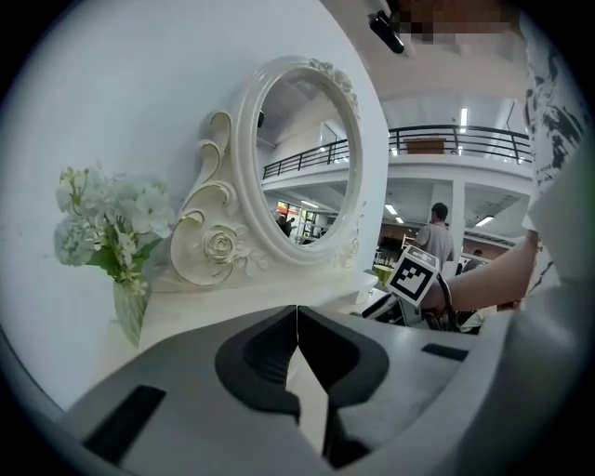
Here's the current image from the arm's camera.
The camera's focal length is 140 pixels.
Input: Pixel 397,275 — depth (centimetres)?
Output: 19.4cm
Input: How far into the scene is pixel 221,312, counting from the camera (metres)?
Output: 0.194m
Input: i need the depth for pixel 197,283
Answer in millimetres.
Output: 215mm
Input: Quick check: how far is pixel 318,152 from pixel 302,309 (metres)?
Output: 4.560m
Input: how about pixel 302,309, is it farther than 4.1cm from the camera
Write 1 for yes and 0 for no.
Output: 1
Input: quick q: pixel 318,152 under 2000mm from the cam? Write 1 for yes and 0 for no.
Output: 0
